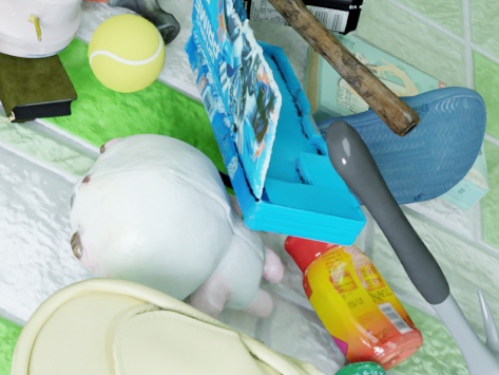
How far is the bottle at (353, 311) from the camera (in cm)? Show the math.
Edges: (299, 237), (387, 369)
Physical size ~ 12.8 cm
Size in pixels = sqrt((387 - 299)**2 + (369 - 237)**2) = 159 px
Focal length ~ 970 px
Distance = focal length * physical size / size in pixels = 970 * 12.8 / 159 = 78.1 cm
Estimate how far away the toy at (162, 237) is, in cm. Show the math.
Edges: (71, 195), (283, 265)
Physical size ~ 16.3 cm
Size in pixels = sqrt((283 - 71)**2 + (265 - 195)**2) = 223 px
Distance = focal length * physical size / size in pixels = 970 * 16.3 / 223 = 70.9 cm
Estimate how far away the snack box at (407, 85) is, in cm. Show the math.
Edges: (308, 54), (488, 176)
Physical size ~ 21.8 cm
Size in pixels = sqrt((488 - 308)**2 + (176 - 54)**2) = 217 px
Distance = focal length * physical size / size in pixels = 970 * 21.8 / 217 = 97.4 cm
